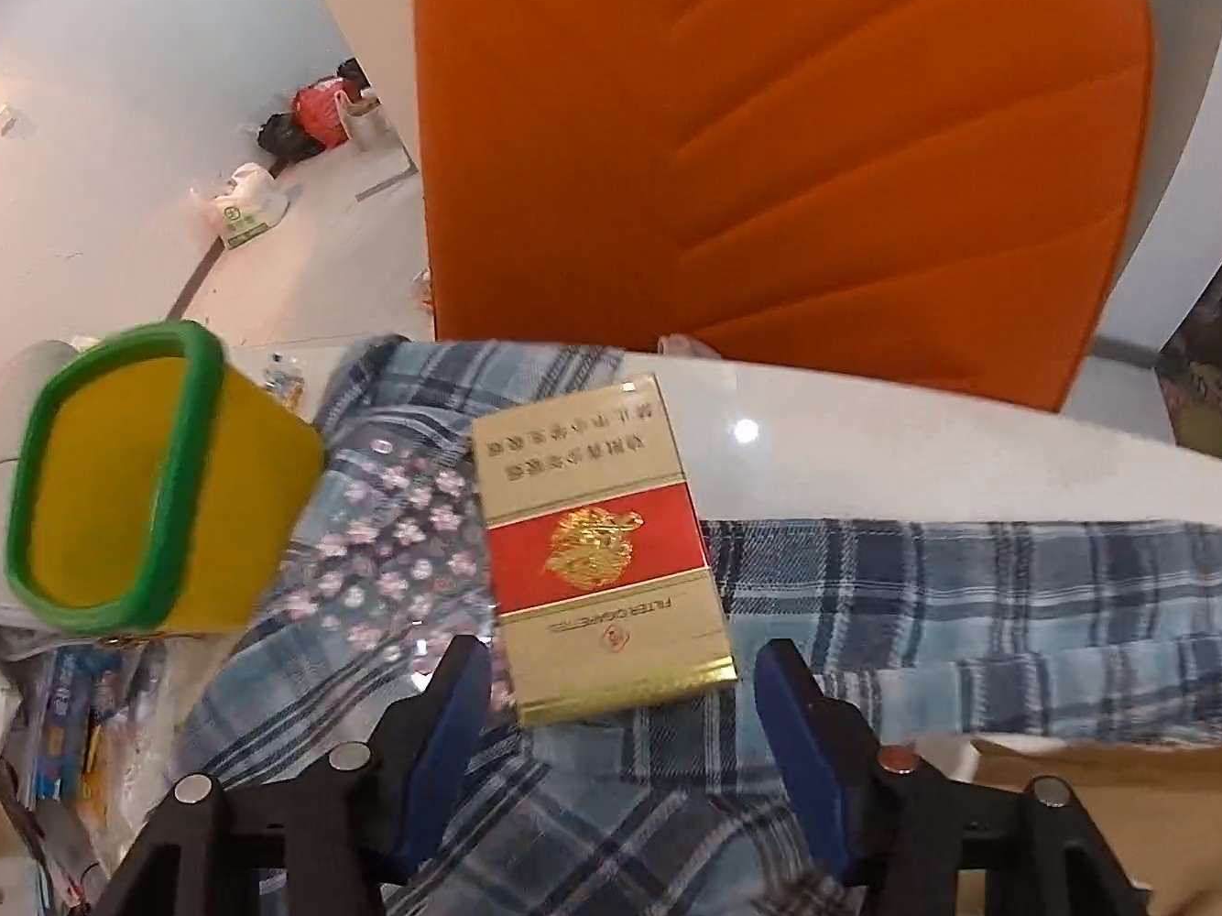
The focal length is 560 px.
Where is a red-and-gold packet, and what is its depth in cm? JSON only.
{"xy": [600, 575], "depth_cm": 13.2}
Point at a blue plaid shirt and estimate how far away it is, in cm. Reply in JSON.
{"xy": [620, 906], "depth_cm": 11.8}
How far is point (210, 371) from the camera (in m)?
0.119
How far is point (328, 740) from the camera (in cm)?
13.0
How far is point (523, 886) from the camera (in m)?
0.120
